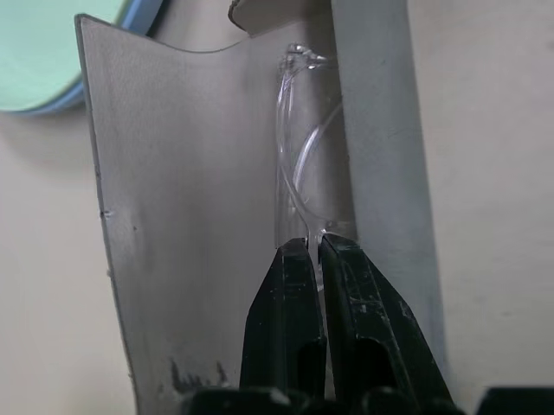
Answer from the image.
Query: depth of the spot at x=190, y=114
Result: 13.5 centimetres
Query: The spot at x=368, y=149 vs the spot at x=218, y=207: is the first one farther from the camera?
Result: no
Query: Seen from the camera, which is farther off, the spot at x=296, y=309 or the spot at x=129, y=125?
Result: the spot at x=129, y=125
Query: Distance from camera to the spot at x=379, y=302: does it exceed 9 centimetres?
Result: no
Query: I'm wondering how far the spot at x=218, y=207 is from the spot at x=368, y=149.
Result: 6.5 centimetres
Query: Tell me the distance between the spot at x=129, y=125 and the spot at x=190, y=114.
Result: 2.8 centimetres
